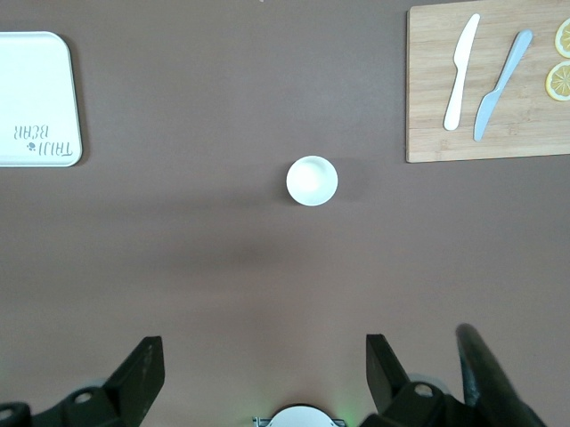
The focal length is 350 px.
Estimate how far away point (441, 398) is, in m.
0.10
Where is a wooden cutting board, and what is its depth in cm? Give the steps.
Position in the image: (529, 124)
Endpoints: (407, 81), (544, 81)
Size in pixels = 544 - 407 = 137 px
Physical size ~ 21.5 cm
Depth = focal length * physical size / size in pixels = 350 * 21.5 / 137 = 54.9 cm
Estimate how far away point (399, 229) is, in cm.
61.3
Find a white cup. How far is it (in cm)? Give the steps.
Position in the image: (312, 177)
Endpoints: (312, 156), (312, 205)
Size in pixels = 205 - 156 = 49 px
Physical size ~ 7.9 cm
Depth = focal length * physical size / size in pixels = 350 * 7.9 / 49 = 56.4 cm
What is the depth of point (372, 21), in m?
0.54
